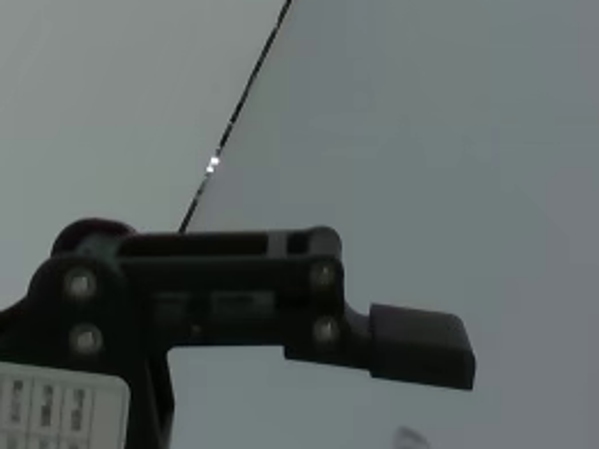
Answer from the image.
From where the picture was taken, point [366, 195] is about 77.5 cm away.
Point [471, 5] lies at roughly 77.8 cm from the camera.
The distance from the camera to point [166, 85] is 85.2 cm.
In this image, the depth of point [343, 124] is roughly 81.3 cm.
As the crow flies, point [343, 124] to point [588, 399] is 25.2 cm.
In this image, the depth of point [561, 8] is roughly 73.1 cm.
